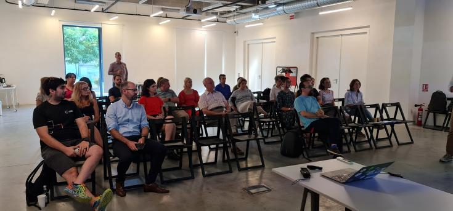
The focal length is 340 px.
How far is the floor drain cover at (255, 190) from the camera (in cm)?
371.2
